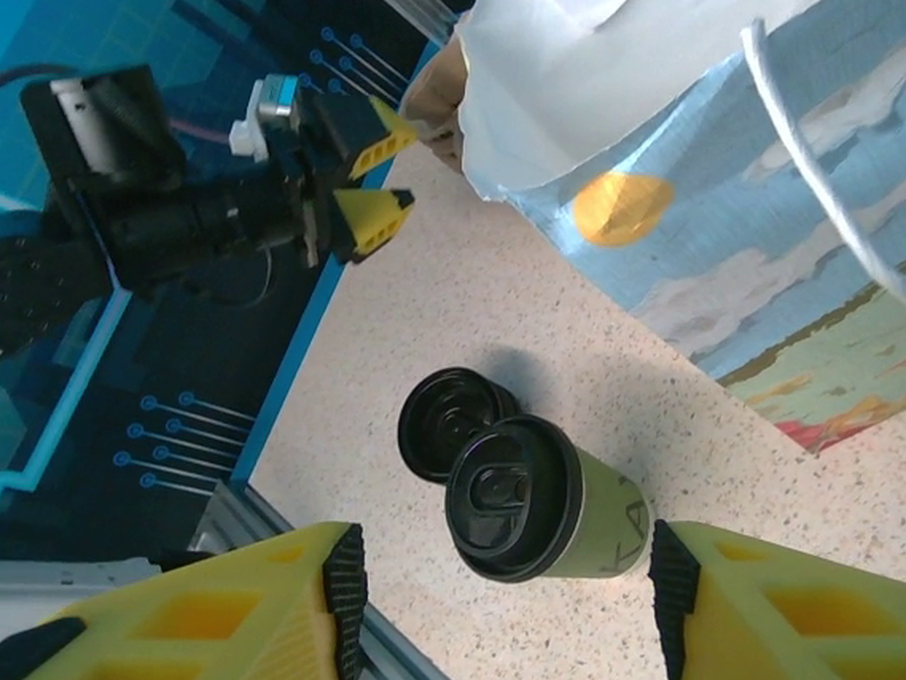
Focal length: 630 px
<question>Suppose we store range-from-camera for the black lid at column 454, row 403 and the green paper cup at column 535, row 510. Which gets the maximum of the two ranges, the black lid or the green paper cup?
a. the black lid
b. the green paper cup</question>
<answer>a.</answer>
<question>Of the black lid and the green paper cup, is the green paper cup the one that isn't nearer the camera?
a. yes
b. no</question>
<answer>b.</answer>
